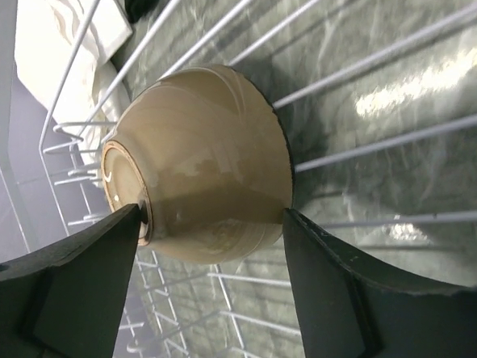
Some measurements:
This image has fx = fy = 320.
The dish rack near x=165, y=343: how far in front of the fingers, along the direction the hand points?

0.014 m.

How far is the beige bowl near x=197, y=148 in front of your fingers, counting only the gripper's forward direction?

0.008 m.

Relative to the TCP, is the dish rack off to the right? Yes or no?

No.

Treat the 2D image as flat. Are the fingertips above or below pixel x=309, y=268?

Above.

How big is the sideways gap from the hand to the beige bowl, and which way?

Left: 0.006 m.

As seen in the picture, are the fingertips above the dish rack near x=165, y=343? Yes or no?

Yes.

